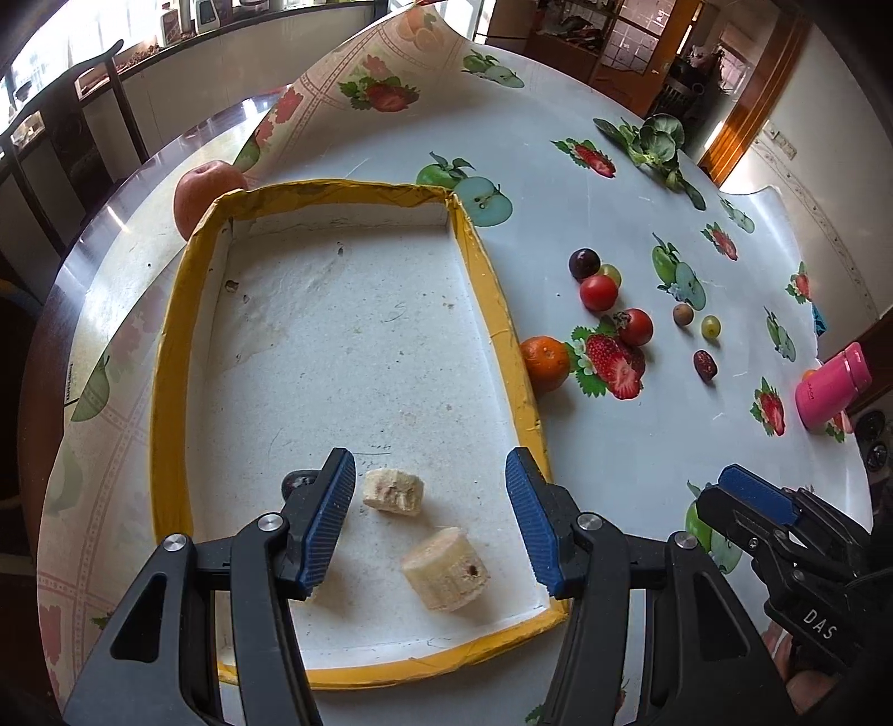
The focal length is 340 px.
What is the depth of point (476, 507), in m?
0.177
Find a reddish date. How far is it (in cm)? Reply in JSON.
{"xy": [703, 364], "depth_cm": 24.3}
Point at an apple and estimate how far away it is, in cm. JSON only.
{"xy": [201, 184], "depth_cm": 19.1}
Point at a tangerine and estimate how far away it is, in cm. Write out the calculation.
Location: (545, 360)
Edge pixels: (539, 336), (556, 389)
Apparent span = sqrt((556 - 539)^2 + (389 - 336)^2) = 56 px
Actual span ≈ 3.4 cm
Distance from the camera = focal length * actual span / apparent span = 340 * 3.4 / 56 = 20.6 cm
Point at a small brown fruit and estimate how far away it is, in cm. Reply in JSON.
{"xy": [682, 315], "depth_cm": 26.4}
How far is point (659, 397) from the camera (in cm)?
23.3
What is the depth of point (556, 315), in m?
0.251
